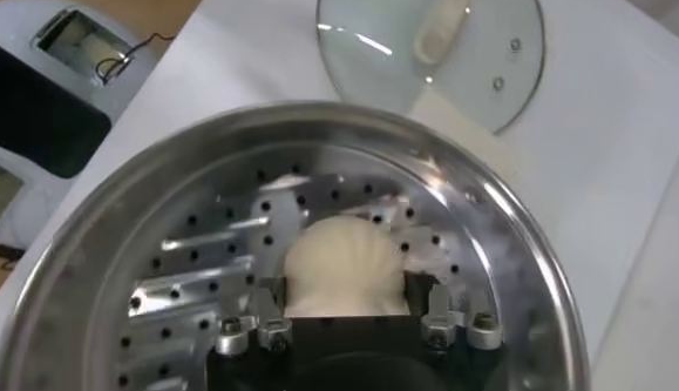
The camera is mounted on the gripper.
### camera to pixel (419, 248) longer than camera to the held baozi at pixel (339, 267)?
Yes.

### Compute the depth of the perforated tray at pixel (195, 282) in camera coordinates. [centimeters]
27.2 cm.

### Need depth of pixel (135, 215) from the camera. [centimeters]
23.7 cm.

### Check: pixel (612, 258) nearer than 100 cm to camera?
Yes.

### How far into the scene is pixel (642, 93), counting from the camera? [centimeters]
50.7 cm.

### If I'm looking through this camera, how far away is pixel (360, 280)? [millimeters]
223 mm.

